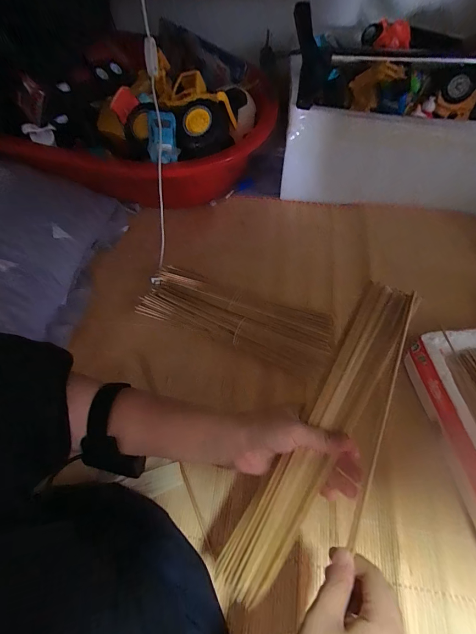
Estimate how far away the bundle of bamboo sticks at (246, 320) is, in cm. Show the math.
Edges: (145, 294), (332, 352)
Real span ≈ 36.4 cm
Span in the image = √((332 - 145)² + (352 - 294)²) = 196 px
Focal length ≈ 320 px
Distance from the camera = focal length · real span / span in the image = 320 · 36.4 / 196 = 59.4 cm
